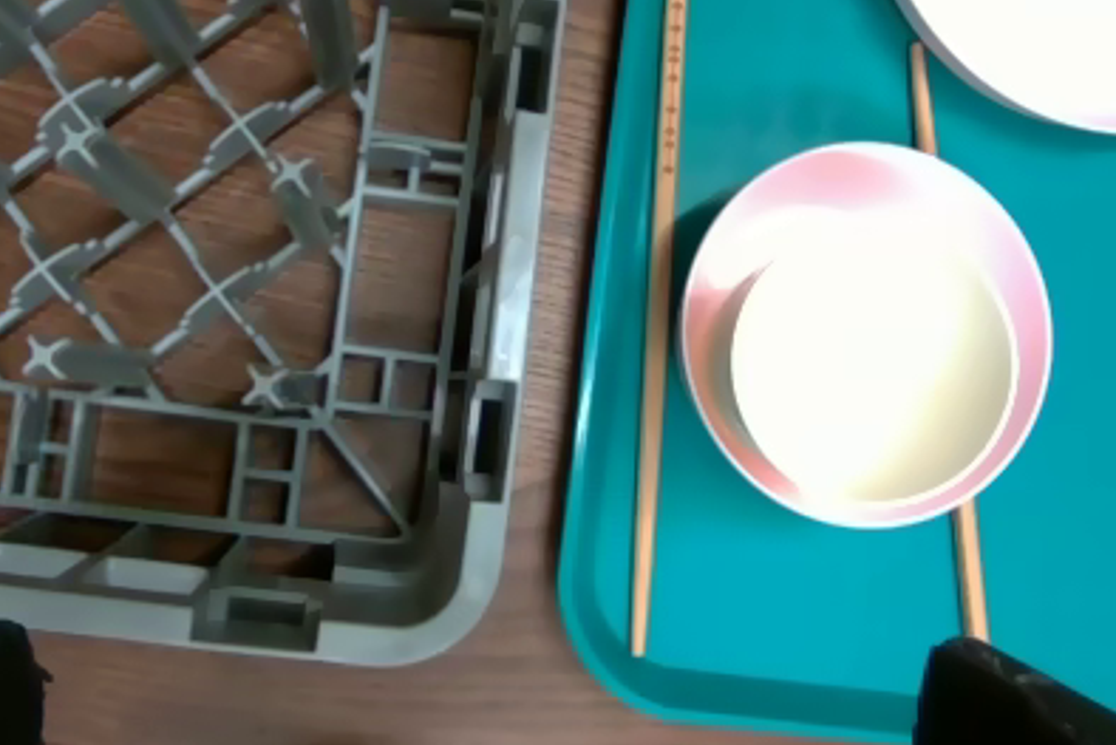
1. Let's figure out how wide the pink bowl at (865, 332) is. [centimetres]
I'd say 11.5 cm.
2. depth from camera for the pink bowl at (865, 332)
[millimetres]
The depth is 287 mm.
